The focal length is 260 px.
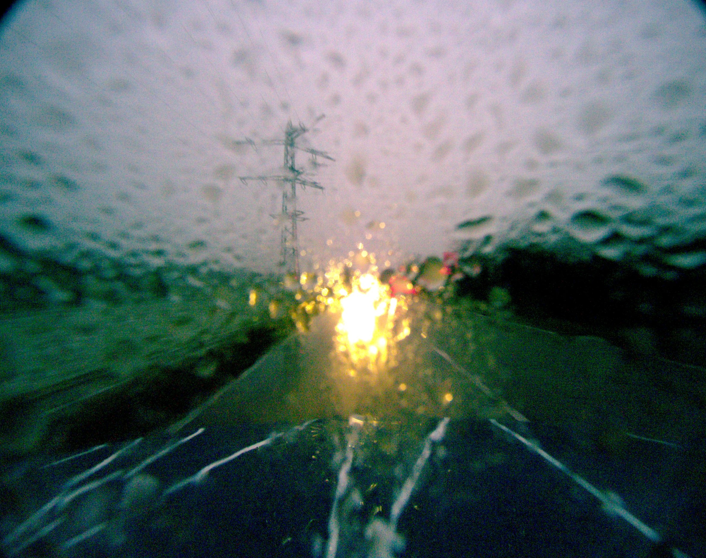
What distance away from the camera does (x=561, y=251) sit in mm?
15377

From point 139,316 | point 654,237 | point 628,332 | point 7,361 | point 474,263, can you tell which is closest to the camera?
point 628,332

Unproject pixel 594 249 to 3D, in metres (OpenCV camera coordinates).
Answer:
(14.80, -1.78, 15.75)

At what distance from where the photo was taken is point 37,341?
2088 cm

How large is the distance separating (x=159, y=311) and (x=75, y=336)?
2247 cm

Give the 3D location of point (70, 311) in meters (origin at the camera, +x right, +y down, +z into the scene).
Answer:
(-46.05, 5.39, 43.80)

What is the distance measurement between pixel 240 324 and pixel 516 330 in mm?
25762

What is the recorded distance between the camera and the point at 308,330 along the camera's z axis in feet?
33.3

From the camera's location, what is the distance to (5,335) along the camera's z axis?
927 inches

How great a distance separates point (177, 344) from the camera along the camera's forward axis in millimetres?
18899

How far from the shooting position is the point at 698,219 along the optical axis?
7.63 metres

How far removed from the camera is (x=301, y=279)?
45497mm

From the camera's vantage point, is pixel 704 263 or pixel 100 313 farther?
pixel 100 313

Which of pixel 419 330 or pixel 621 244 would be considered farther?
pixel 621 244

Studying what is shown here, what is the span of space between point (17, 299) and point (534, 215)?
10522 cm

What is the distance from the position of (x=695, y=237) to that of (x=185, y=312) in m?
50.2

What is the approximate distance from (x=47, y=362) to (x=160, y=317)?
22.3 m

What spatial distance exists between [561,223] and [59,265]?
89.7 m

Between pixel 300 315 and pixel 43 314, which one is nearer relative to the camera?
pixel 300 315

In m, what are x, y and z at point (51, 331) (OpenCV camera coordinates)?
(-28.74, 5.04, 25.60)

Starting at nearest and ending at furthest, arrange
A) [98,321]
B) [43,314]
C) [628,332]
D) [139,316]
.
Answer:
[628,332]
[98,321]
[139,316]
[43,314]

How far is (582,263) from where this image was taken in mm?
13326

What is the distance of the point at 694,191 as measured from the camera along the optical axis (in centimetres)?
793
